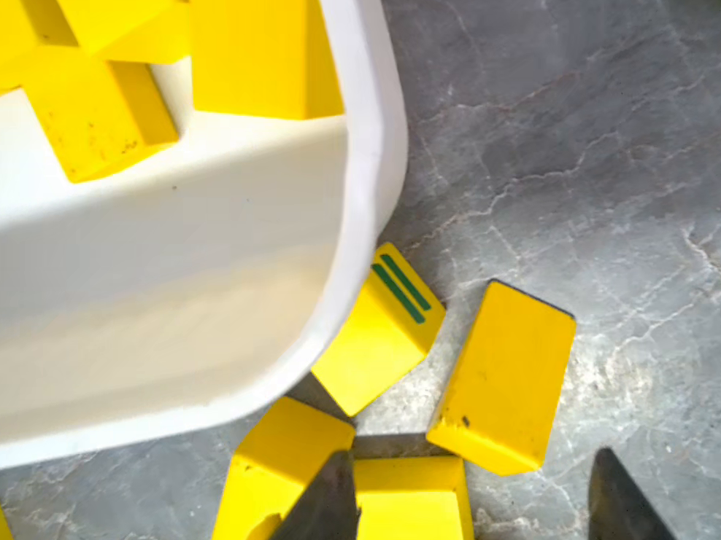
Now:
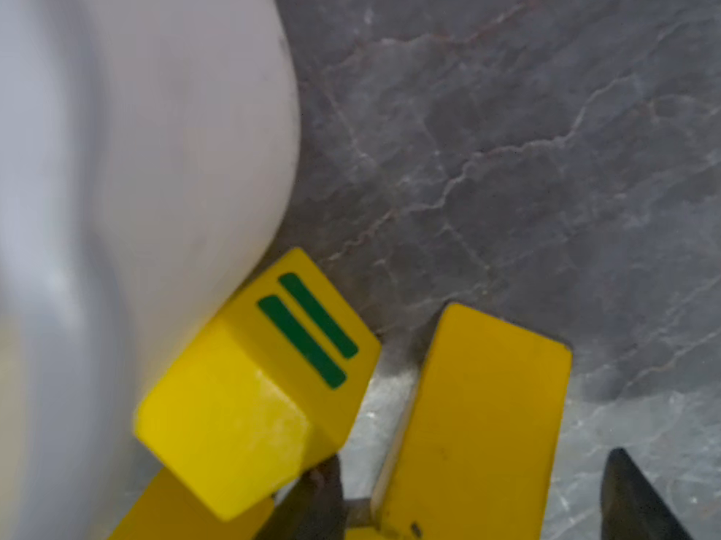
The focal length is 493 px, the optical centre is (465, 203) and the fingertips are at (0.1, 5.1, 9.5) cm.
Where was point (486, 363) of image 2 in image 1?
[516, 323]
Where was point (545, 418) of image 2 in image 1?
[556, 363]
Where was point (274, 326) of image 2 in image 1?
[382, 283]
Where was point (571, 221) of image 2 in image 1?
[576, 226]
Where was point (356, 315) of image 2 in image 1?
[428, 288]
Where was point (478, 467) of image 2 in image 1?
[507, 386]
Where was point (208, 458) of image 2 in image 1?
[340, 367]
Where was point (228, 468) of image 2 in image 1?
[352, 375]
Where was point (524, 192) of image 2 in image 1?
[544, 205]
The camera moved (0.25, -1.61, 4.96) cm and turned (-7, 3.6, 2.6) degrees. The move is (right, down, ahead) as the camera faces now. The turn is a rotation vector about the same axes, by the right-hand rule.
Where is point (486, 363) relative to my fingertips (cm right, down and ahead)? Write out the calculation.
In image 1: (516, 323)
Lens distortion: small
With the camera's turn undone = (516, 323) rotated by (7, -3.6, -2.6) degrees = (488, 259)
Shift in y = 259 - 363 = -104 px
Pixels from centre = 259 - 203 = 56 px
Depth = (focal length · move down - pixels from centre · move ahead) / shift = (493 · (-1.61) - 56 · 4.96) / (-104) = (-793.73 - 277.76) / (-104) = -1071.49 / (-104) = 10.3 cm
Right of the camera ≈ 0.4 cm
Down from the camera ≈ 3.1 cm
From the fingertips = (right, down, depth) - fingertips = (0.4, 3.1, 10.3) - (0.1, 5.1, 9.5) = (0.3, -2.0, 0.8) cm
Is that point where the fingertips would close? no
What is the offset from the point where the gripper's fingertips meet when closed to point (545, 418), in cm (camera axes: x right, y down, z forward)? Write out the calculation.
In image 1: (556, 363)
Lens distortion: small
With the camera's turn undone = (556, 363) rotated by (7, -3.6, -2.6) degrees = (528, 294)
Shift in y = 294 - 418 = -124 px
Pixels from centre = 294 - 203 = 91 px
Depth = (focal length · move down - pixels from centre · move ahead) / shift = (493 · (-1.61) - 91 · 4.96) / (-124) = (-793.73 - 451.36) / (-124) = -1245.09 / (-124) = 10.0 cm
Right of the camera ≈ 1.6 cm
Down from the camera ≈ 4.1 cm
From the fingertips = (right, down, depth) - fingertips = (1.6, 4.1, 10.0) - (0.1, 5.1, 9.5) = (1.5, -1.0, 0.5) cm
Is that point where the fingertips would close? maybe
